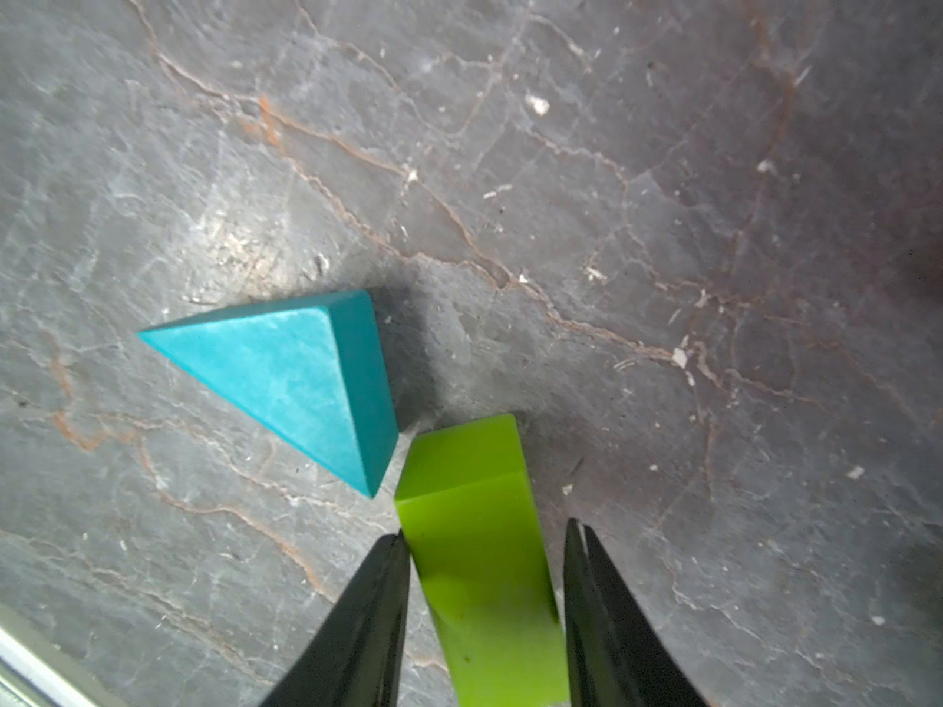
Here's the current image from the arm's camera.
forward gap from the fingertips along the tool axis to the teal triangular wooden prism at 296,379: 7 millimetres
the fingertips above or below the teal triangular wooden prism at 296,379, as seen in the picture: below
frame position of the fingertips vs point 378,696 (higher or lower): higher
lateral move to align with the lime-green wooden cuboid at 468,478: 6 millimetres left
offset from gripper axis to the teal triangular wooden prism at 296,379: 41 millimetres left; 46 millimetres up
